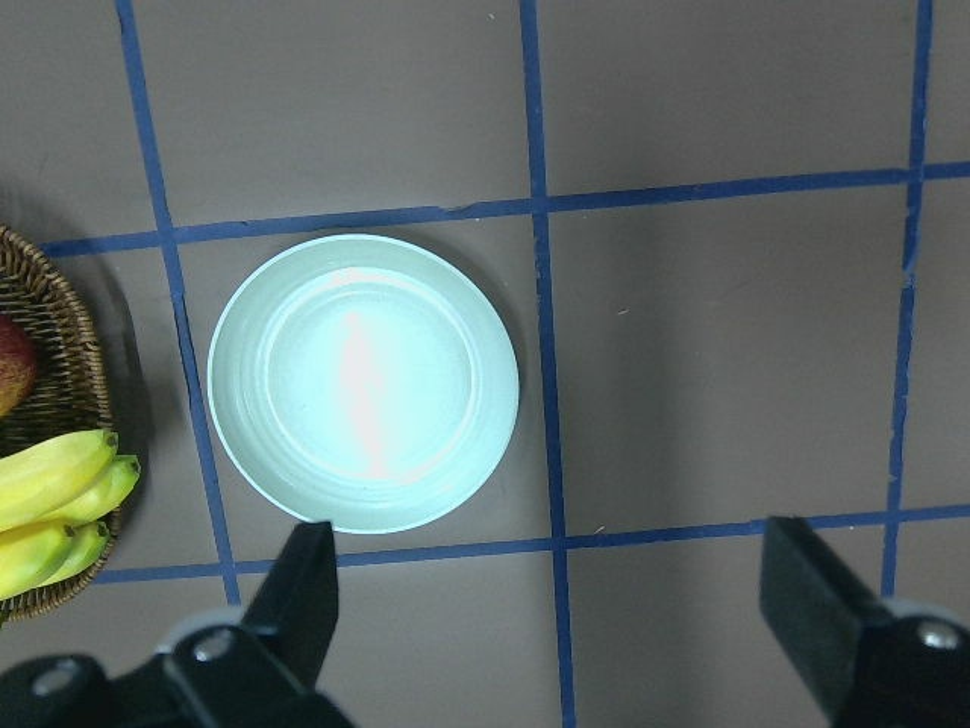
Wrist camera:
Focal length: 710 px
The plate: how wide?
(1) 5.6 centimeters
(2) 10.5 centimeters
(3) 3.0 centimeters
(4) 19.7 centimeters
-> (4) 19.7 centimeters
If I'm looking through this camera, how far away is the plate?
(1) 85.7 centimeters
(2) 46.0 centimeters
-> (2) 46.0 centimeters
